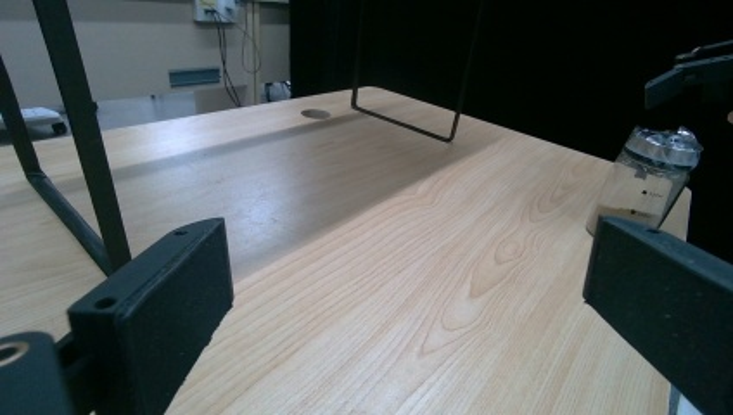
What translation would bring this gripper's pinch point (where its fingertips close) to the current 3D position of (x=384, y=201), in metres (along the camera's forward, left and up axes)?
(0.359, -0.013, 0.016)

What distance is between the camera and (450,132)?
71.5cm

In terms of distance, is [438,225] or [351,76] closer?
[438,225]

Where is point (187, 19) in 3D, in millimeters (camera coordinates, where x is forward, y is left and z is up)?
(1542, 742, 780)

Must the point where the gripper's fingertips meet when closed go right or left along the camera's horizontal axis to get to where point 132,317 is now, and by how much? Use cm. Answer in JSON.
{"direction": "left", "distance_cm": 4.7}

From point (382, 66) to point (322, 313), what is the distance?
1323 millimetres

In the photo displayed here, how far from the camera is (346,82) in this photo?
1590mm

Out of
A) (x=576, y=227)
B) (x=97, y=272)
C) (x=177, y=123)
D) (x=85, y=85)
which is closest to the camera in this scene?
(x=85, y=85)

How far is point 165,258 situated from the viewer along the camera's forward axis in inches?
2.91

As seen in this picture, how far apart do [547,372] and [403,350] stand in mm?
105

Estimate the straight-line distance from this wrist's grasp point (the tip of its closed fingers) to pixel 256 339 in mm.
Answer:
199

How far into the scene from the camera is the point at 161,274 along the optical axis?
69 millimetres

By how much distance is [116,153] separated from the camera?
0.510 meters

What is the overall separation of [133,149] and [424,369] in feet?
1.622

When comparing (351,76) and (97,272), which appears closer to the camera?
(97,272)

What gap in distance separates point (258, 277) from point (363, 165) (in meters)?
0.283

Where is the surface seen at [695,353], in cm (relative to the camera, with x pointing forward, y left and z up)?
(7.0, -6.2, -2.7)

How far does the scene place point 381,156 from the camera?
60.4cm

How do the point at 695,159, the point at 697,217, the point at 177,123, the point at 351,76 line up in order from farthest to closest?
1. the point at 351,76
2. the point at 697,217
3. the point at 177,123
4. the point at 695,159

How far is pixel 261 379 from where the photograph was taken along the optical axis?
24.2 cm

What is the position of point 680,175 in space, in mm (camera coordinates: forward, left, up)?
(383, -322, 34)

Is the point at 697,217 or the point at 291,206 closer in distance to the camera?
the point at 291,206

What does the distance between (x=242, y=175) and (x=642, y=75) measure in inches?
39.48

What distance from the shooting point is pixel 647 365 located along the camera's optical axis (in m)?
0.285

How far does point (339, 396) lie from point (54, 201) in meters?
0.356

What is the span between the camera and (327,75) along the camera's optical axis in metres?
1.637

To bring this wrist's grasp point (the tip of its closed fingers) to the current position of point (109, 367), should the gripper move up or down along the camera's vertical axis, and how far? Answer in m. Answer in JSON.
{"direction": "down", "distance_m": 0.018}
